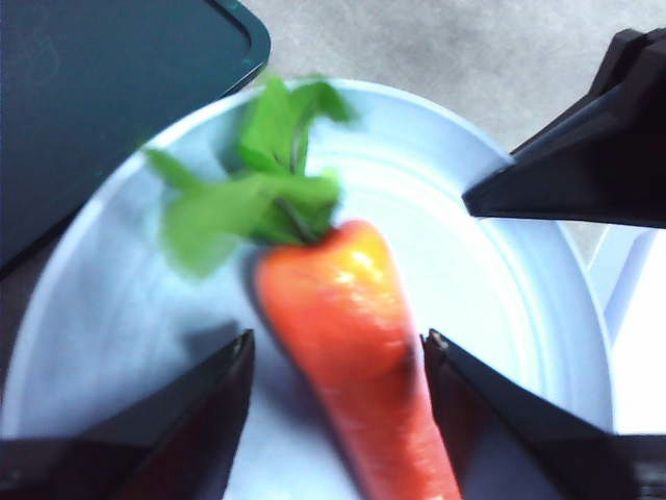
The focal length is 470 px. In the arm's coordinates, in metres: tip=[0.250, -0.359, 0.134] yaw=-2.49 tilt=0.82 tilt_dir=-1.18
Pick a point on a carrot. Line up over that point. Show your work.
Carrot: at (327, 283)
Spot straight below the gripper: (322, 379)
Error right in the image ~ -0.003 m
Error up in the image ~ 0.025 m
Image right, in the arm's axes = (cos(yaw), sin(yaw)) = (cos(-2.49), sin(-2.49)) = (-0.795, -0.606)
Image up, in the arm's axes = (-sin(yaw), cos(yaw)) = (0.606, -0.795)
Move = error right * image right + error up * image up = -0.003 * (-0.795, -0.606) + 0.025 * (0.606, -0.795) = (0.018, -0.018) m
Target = tip + move = (0.250, -0.359) + (0.018, -0.018) = (0.268, -0.377) m
Distance to move = sqrt(0.018**2 + (-0.018)**2) = 0.025 m
Lined up to begin with (within 0.02 m)? 0.025 >= 0.02, so no
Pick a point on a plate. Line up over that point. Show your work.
Plate: at (117, 325)
Spot straight below the gripper: (322, 379)
Error right in the image ~ -0.062 m
Error up in the image ~ 0.016 m
Image right, in the arm's axes = (cos(yaw), sin(yaw)) = (cos(-2.49), sin(-2.49)) = (-0.795, -0.606)
Image up, in the arm's axes = (-sin(yaw), cos(yaw)) = (0.606, -0.795)
Move = error right * image right + error up * image up = -0.062 * (-0.795, -0.606) + 0.016 * (0.606, -0.795) = (0.059, 0.025) m
Target = tip + move = (0.250, -0.359) + (0.059, 0.025) = (0.309, -0.334) m
Distance to move = sqrt(0.059**2 + 0.025**2) = 0.064 m
Lined up to begin with (within 0.02 m)? 0.064 >= 0.02, so no
